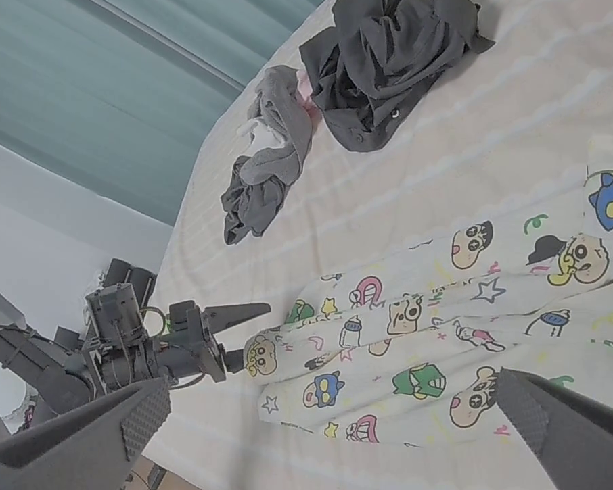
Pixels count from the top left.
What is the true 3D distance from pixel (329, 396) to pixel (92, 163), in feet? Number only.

8.7

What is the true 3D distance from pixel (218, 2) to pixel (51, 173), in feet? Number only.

6.8

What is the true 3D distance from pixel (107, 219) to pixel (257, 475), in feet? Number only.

9.2

